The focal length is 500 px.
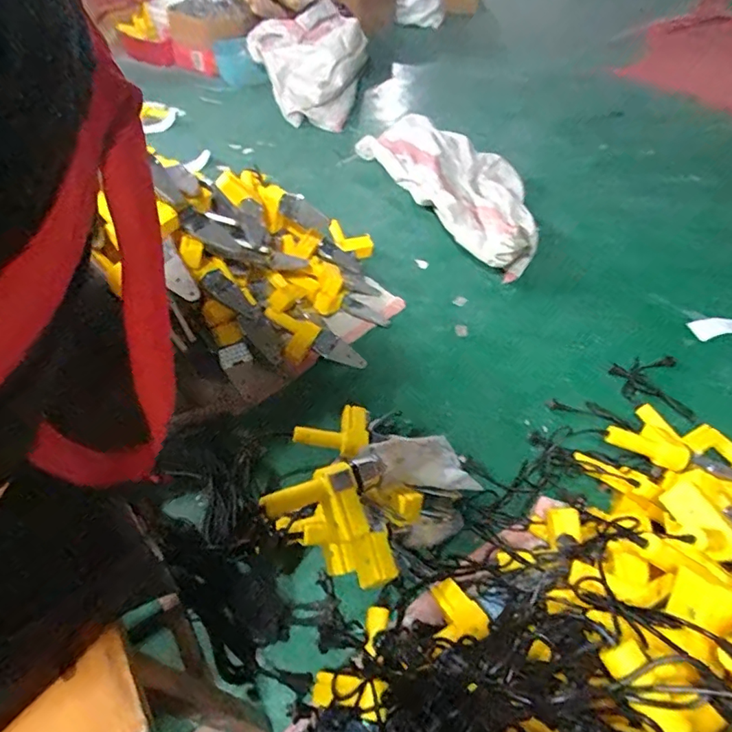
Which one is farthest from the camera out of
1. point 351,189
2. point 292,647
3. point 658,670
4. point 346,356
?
point 351,189

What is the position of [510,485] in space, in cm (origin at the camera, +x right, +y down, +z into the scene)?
(29.6, 24.4, 102.2)

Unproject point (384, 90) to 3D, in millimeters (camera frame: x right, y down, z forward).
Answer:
(90, -1361, 2459)

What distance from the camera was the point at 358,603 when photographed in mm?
863

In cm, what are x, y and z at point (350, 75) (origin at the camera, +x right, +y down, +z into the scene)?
(-6.1, -115.0, 197.0)

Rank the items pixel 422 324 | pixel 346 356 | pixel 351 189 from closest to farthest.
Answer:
pixel 346 356 → pixel 422 324 → pixel 351 189

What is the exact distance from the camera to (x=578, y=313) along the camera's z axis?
1488 mm

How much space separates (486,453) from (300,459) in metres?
0.40

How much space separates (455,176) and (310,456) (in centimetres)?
108.5

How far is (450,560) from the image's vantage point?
909 millimetres

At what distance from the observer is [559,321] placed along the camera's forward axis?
1.42m

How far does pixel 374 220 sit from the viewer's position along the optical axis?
170.4 centimetres

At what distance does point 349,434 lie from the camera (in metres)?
1.01

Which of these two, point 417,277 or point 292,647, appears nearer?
point 292,647

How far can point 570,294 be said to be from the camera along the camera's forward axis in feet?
5.09

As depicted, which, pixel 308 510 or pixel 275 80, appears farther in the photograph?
pixel 275 80

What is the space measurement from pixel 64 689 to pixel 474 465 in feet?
2.64

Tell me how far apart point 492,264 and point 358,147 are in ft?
2.69

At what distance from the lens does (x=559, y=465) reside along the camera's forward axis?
1.02 meters

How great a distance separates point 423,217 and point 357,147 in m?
0.50

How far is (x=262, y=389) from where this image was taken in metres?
1.15

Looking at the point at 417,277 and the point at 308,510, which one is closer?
the point at 308,510

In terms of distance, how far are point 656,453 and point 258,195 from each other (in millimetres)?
1052
